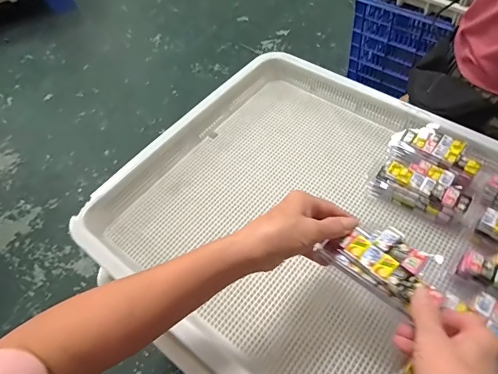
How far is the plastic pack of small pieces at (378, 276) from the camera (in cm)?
38.6
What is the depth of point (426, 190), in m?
0.532
